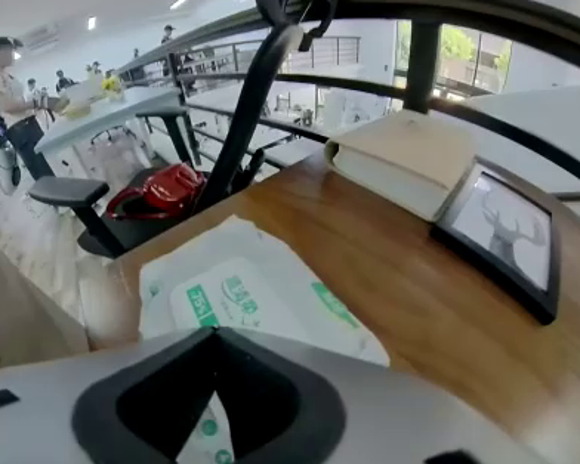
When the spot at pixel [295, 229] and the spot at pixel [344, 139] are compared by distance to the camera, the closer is the spot at pixel [295, 229].
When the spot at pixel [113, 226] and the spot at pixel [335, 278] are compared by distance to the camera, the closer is the spot at pixel [335, 278].
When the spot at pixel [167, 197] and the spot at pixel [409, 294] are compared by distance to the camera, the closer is the spot at pixel [409, 294].
